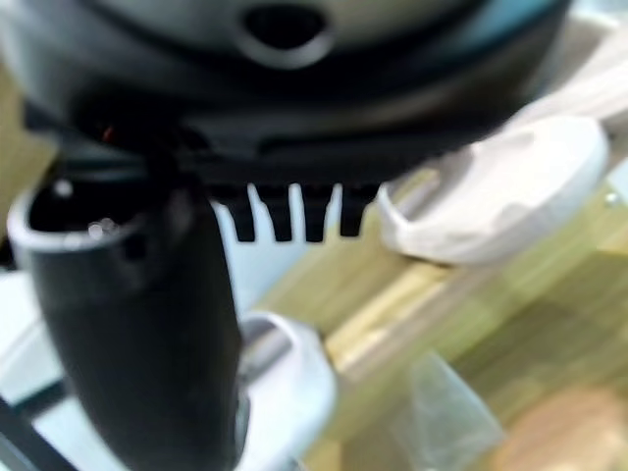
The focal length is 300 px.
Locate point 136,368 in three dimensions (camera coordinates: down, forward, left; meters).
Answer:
(0.022, 0.053, 0.031)

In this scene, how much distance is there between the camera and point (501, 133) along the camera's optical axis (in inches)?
8.07

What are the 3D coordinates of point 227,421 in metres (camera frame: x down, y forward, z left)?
(0.044, 0.073, 0.021)

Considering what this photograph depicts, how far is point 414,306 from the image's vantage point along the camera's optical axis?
17.6 centimetres

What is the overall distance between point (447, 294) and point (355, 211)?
0.287 feet

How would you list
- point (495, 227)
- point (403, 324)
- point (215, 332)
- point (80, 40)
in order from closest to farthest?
point (80, 40) → point (215, 332) → point (495, 227) → point (403, 324)

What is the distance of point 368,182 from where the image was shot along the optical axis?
0.221ft

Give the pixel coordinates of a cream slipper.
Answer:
(500,186)

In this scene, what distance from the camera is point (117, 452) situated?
0.061 m

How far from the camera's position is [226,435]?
0.244 ft

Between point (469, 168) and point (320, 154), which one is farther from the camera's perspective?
point (469, 168)

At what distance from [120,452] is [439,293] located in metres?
0.155

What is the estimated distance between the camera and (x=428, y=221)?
0.197 meters

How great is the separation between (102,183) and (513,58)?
68 millimetres

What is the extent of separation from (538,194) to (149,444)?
157 mm

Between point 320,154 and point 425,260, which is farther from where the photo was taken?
point 425,260

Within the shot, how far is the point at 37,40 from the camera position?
3.8 centimetres

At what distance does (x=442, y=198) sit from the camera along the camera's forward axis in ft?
0.712
